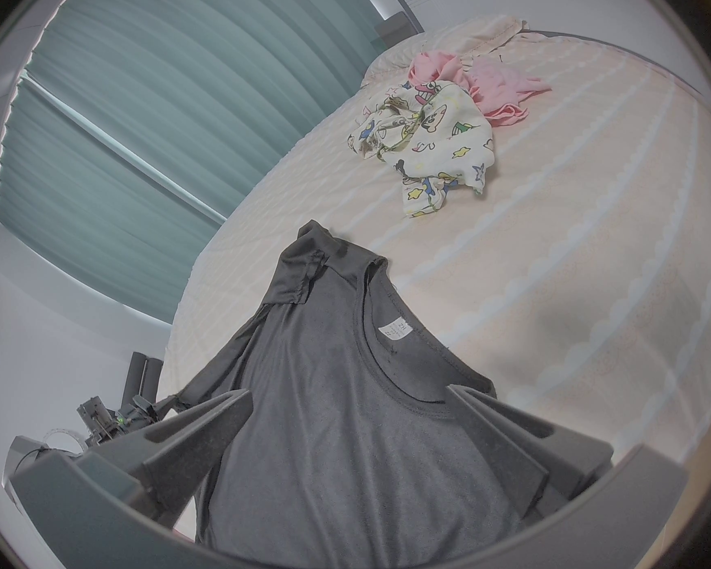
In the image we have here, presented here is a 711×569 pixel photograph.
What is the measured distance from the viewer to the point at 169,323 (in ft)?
6.273

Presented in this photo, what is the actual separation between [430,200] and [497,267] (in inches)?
4.50

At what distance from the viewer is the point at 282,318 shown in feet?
1.051

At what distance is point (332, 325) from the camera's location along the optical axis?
0.261 m

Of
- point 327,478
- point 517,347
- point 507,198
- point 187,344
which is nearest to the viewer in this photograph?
point 517,347

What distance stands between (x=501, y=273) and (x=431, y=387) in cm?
12.1

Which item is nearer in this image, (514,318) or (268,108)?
(514,318)

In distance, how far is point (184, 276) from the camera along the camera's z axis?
1.623 m

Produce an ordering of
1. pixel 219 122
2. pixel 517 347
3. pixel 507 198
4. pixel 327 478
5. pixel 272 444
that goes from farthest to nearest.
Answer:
pixel 219 122
pixel 272 444
pixel 507 198
pixel 327 478
pixel 517 347

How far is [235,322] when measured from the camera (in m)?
0.430

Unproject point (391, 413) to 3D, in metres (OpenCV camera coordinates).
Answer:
(0.034, 0.117, 0.172)

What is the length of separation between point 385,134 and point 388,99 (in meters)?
0.067

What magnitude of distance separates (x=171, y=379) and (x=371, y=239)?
33.87 inches

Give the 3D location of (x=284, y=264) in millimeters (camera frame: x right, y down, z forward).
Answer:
(-106, -30, 305)

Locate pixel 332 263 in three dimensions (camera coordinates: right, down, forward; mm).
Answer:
(-33, -30, 297)

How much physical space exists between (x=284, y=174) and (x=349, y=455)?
905mm

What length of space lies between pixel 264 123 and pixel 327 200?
119.8 centimetres

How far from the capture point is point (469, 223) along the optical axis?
21.6 centimetres

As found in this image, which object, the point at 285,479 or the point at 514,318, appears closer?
the point at 514,318

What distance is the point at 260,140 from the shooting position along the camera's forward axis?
1148 millimetres

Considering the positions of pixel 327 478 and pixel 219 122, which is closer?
pixel 327 478

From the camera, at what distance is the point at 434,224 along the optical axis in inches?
9.54

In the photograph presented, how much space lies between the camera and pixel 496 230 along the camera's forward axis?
0.636ft
